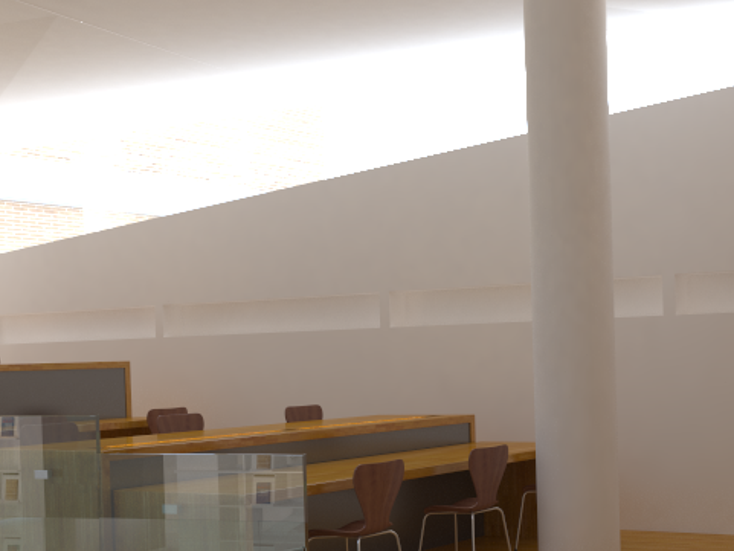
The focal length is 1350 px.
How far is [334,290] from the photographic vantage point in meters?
10.0

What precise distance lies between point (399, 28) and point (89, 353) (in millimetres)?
4228

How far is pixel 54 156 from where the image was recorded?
12.0m

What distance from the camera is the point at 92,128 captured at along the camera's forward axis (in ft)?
38.4

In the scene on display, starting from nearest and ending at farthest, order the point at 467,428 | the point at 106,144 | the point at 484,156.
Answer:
the point at 467,428 < the point at 484,156 < the point at 106,144

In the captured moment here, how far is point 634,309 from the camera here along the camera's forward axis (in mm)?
8846

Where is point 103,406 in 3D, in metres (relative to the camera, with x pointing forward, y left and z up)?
(9.92, 1.90, -0.95)

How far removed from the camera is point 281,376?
1029cm

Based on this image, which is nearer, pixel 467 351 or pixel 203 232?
pixel 467 351

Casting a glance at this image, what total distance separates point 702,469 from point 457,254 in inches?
90.5

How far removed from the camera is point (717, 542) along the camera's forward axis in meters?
7.84

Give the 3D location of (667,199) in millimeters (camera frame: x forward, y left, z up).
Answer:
(8510, -1902, 486)

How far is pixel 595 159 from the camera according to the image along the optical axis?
6.86 meters

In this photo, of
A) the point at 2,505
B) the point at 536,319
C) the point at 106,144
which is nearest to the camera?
the point at 2,505

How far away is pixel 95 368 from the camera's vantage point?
988 centimetres

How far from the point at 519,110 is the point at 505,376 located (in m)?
1.81

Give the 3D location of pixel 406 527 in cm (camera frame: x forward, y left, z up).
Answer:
(788, -23, -148)

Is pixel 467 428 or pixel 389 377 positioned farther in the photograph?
pixel 389 377

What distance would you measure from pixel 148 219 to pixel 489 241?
3.31 meters

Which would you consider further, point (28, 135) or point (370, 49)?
point (28, 135)

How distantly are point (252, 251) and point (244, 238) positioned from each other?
121 millimetres

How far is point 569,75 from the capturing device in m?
6.86

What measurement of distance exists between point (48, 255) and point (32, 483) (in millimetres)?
5785
